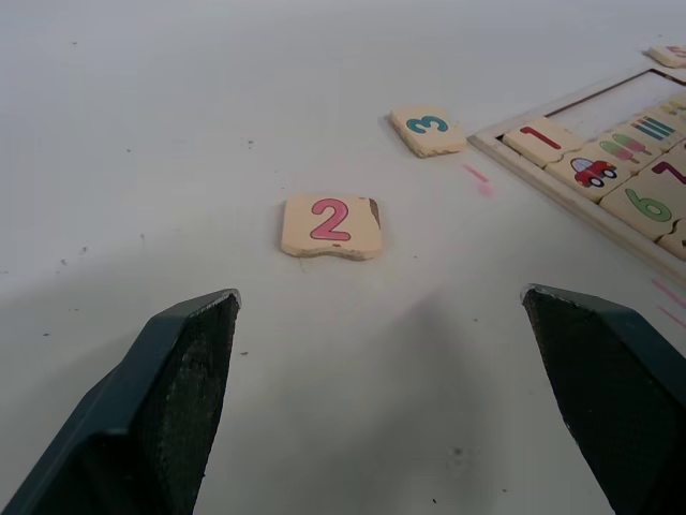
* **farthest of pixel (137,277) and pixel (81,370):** Pixel (137,277)
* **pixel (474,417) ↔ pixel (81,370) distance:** 106 millimeters
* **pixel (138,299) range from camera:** 127 millimeters
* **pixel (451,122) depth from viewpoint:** 212 millimeters
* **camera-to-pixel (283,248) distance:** 147 millimeters
